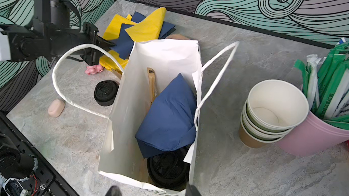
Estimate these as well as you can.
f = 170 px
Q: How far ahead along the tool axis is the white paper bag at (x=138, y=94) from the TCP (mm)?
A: Looks like 238 mm.
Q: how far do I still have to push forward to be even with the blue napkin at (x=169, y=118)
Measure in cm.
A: Around 17.6 cm forward.
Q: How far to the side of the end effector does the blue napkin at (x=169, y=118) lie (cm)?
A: Close to 3.4 cm right.
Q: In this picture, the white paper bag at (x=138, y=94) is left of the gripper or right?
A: Left, that's it.
